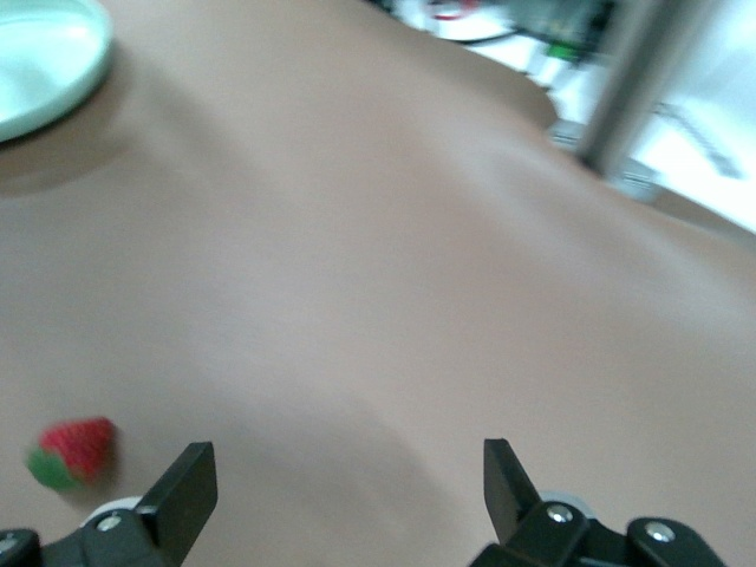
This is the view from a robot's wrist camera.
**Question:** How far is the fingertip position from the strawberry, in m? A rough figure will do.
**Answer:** 0.14

